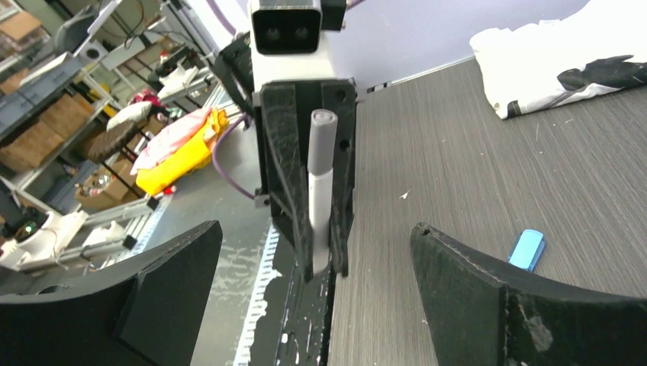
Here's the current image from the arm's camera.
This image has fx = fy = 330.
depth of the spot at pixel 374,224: 48.6 cm.
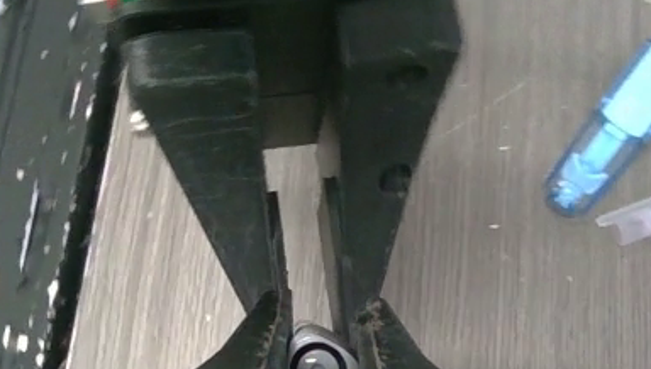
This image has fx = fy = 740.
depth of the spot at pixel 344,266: 17.1 cm.
